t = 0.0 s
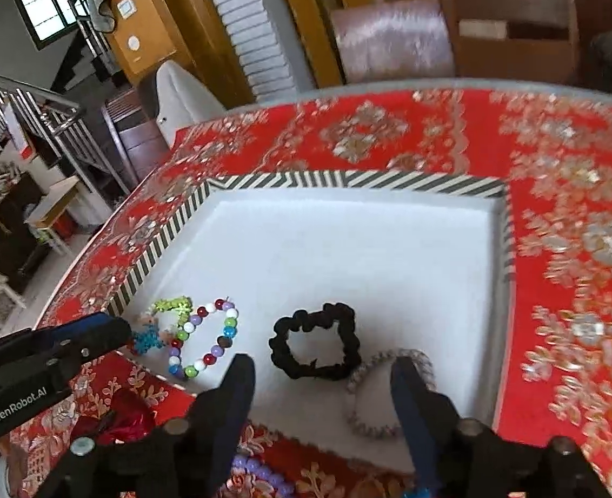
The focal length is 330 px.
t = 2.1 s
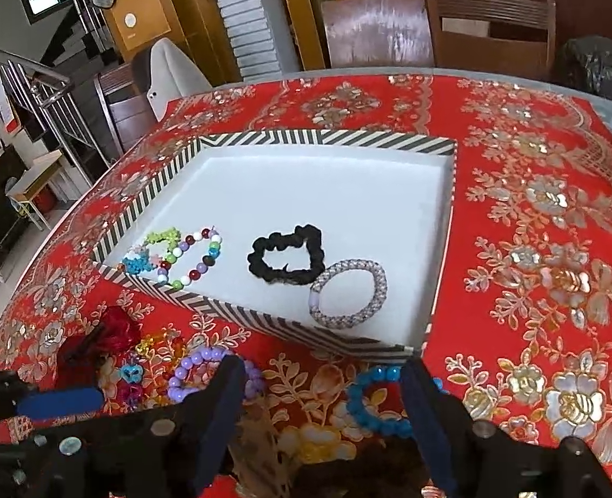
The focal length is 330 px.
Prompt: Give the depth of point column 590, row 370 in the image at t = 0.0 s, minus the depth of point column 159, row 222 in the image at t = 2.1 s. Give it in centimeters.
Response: -22.8 cm.

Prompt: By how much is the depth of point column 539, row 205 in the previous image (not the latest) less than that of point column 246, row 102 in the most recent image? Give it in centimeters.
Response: 34.6 cm.

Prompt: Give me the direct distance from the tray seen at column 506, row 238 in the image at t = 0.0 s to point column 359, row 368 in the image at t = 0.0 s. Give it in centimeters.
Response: 13.9 cm.

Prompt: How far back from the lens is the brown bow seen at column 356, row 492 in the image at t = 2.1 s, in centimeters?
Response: 13.4 cm.

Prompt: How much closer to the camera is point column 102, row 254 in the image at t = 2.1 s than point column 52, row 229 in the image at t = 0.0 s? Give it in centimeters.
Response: 189.1 cm.

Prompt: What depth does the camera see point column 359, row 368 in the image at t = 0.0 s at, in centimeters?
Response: 19.8 cm.

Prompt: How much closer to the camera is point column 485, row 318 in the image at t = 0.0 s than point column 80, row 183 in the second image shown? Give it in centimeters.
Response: 200.7 cm.

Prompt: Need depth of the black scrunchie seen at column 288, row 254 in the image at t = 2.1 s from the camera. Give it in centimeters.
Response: 28.3 cm.

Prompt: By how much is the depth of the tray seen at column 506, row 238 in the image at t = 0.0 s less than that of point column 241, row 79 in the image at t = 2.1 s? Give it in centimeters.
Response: 103.4 cm.

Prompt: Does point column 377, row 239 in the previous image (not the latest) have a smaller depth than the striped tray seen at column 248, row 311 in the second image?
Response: No.

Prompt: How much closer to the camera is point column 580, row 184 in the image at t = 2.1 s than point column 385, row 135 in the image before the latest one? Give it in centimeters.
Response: 14.6 cm.

